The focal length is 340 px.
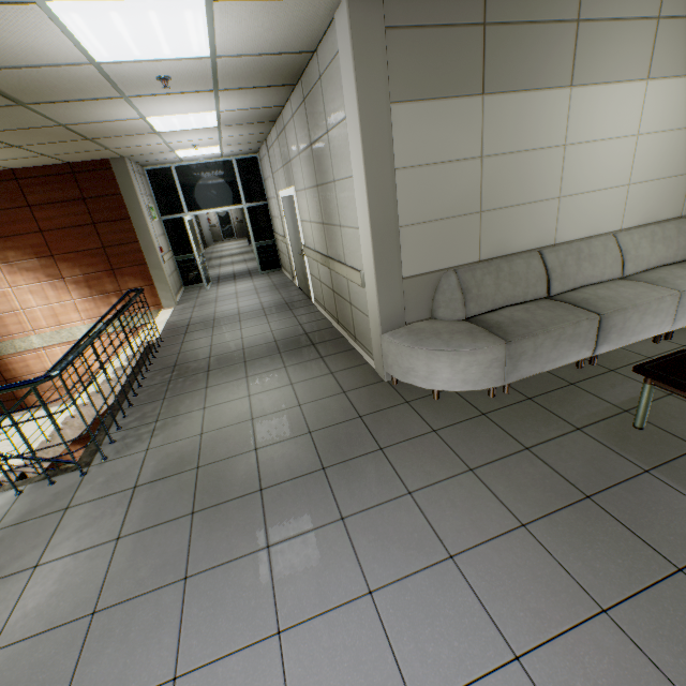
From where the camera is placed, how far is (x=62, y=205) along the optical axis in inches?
283

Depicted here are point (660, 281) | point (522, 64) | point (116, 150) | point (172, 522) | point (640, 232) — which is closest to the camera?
point (172, 522)

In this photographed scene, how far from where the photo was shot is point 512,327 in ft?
10.5

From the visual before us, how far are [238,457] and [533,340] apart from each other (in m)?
2.83

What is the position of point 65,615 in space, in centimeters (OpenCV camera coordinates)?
(-159, 156, 196)

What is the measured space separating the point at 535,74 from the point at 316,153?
2391 millimetres

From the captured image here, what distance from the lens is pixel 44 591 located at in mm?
2117

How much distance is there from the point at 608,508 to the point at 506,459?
0.63m

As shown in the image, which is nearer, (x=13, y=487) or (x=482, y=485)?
(x=482, y=485)

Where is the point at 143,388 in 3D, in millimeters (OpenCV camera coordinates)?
(-2632, 600, 4516)

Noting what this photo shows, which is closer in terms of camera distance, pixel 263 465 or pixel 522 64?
pixel 263 465

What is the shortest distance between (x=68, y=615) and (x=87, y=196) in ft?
26.3

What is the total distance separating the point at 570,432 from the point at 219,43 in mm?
4377

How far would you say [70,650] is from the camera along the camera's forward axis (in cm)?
180

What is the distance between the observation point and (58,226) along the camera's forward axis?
7277 millimetres

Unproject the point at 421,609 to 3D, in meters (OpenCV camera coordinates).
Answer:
(0.40, 1.36, 1.75)

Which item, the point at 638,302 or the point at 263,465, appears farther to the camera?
the point at 638,302

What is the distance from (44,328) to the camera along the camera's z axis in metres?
7.84

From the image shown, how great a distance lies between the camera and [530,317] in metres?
3.30

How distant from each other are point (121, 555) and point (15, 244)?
805cm

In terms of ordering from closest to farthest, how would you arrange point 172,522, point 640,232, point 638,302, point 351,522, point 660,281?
point 351,522 → point 172,522 → point 638,302 → point 660,281 → point 640,232

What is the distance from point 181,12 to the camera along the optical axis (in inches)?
95.4

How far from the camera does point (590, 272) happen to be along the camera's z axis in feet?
12.7
